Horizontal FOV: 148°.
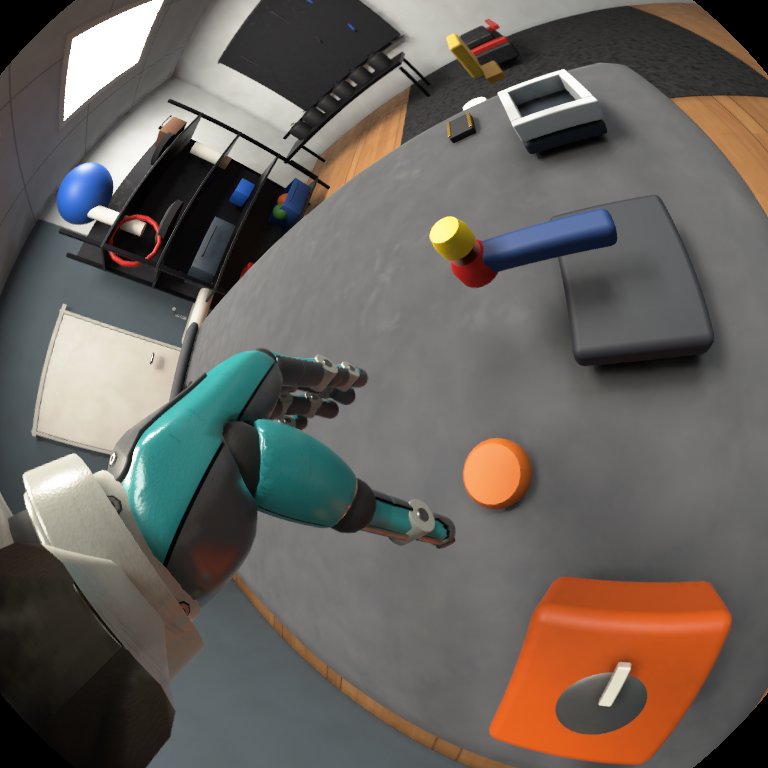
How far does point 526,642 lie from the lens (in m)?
0.082

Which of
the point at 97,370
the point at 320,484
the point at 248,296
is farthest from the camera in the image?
the point at 97,370

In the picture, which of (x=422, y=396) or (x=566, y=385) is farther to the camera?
(x=422, y=396)

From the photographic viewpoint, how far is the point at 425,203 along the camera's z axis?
31.0 cm

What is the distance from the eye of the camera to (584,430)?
0.153 metres

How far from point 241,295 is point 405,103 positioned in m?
3.492

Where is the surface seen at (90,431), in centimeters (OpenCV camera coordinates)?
(-256.7, 41.5, 166.8)

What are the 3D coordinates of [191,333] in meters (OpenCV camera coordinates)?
(-0.980, -0.257, 1.280)

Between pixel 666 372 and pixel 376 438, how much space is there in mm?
240

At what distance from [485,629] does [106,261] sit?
2906mm

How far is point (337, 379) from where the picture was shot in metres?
0.116

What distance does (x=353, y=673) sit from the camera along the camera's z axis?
209 mm

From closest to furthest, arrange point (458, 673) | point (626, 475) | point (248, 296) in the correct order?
point (626, 475) < point (458, 673) < point (248, 296)

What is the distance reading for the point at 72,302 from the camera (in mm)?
1580

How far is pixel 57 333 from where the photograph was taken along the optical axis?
1.440 metres

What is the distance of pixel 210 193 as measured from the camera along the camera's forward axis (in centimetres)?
225.0

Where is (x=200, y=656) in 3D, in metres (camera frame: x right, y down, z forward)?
(-1.182, 1.755, 1.062)

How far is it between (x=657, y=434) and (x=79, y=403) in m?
3.182

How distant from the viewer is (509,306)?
0.210m

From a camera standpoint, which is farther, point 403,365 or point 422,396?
point 403,365

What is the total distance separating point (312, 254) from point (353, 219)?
4.31 inches

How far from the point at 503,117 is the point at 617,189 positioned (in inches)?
8.39

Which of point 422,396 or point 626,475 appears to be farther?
point 422,396
